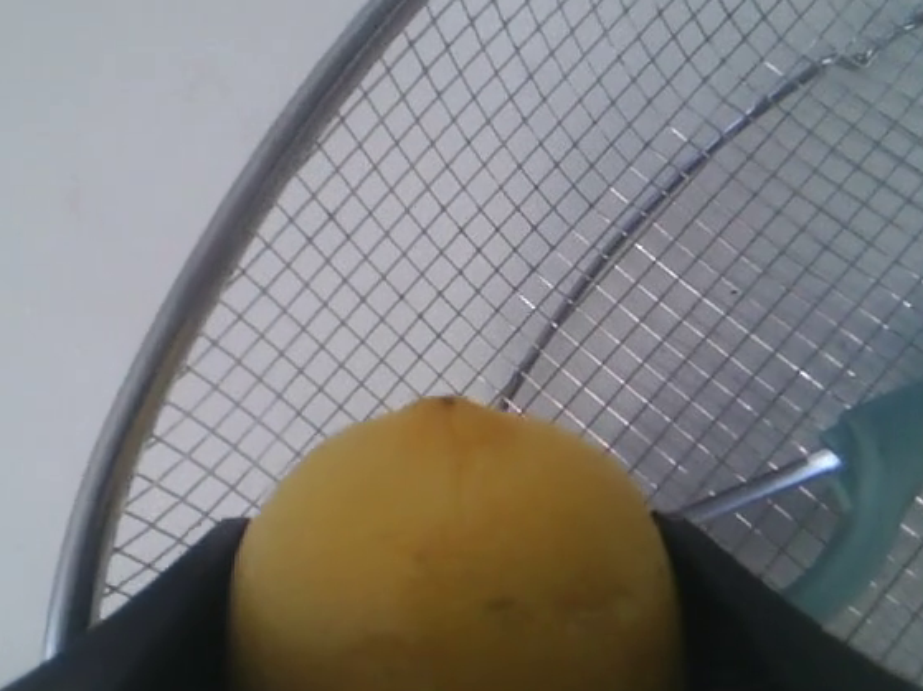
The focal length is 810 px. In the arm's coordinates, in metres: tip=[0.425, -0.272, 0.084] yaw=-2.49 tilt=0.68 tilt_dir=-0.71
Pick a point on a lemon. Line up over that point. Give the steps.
Lemon: pixel (456, 609)
Spot straight below the gripper: (455, 575)
Error right in the picture ≈ 0.006 m
Error up in the picture ≈ -0.005 m
Picture right, in the arm's axes = (cos(yaw), sin(yaw)) = (cos(-2.49), sin(-2.49)) = (-0.795, -0.606)
Picture up, in the arm's axes = (-sin(yaw), cos(yaw)) = (0.606, -0.795)
Move = error right × picture right + error up × picture up = 0.006 × (-0.795, -0.606) + (-0.005) × (0.606, -0.795) = (-0.008, 0.000) m
Target = tip + move = (0.425, -0.272) + (-0.008, 0.000) = (0.417, -0.272) m
Distance to move = √((-0.008)² + 0.000²) = 0.008 m
Already lined up (within 0.02 m)? 0.008 < 0.02, so yes
